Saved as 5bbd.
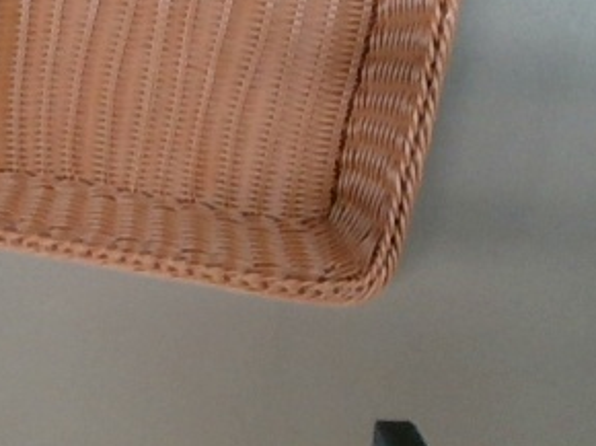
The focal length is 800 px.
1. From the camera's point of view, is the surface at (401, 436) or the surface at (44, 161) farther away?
I think the surface at (44, 161).
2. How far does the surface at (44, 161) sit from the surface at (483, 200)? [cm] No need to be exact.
That's roughly 31 cm.
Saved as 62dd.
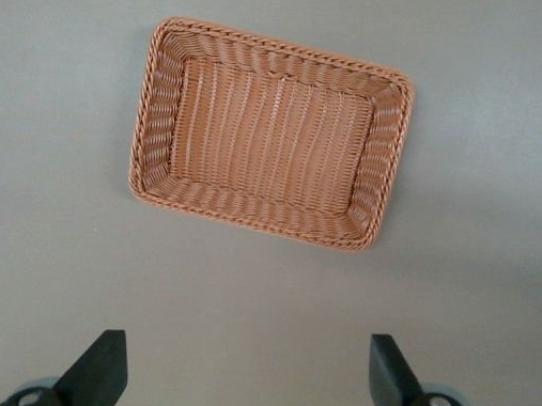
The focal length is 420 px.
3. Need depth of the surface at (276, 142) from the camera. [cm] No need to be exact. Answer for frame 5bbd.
Maybe 55 cm.
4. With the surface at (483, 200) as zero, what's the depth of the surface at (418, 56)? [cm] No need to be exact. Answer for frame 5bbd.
Just about -8 cm.
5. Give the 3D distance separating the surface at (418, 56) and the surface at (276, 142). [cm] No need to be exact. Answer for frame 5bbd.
Roughly 11 cm in a straight line.
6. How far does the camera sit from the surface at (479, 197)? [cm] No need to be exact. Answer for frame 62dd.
Around 61 cm.
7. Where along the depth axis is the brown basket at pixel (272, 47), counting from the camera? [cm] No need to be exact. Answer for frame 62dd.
About 52 cm from the camera.
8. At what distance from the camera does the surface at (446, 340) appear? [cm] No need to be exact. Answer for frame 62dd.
Looks like 65 cm.
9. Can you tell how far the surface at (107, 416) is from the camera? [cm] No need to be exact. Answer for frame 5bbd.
That's 59 cm.
